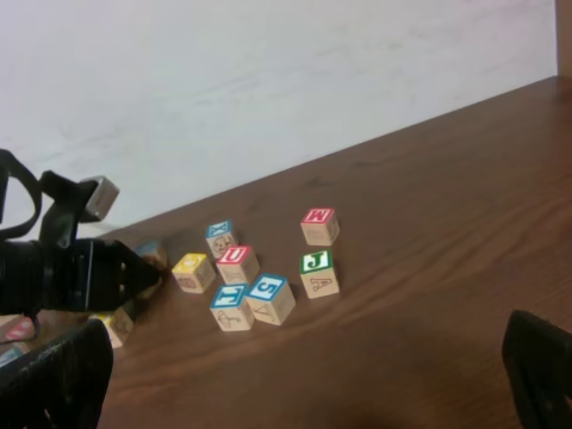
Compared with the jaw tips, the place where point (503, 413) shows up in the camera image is lower.
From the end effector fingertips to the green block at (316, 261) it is 258 mm.
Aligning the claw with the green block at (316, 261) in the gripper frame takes 13 mm right and 115 mm down.
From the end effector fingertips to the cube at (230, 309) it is 252 mm.
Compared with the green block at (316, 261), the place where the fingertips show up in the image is lower.
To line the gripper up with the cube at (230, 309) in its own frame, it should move 62 mm left and 144 mm down.
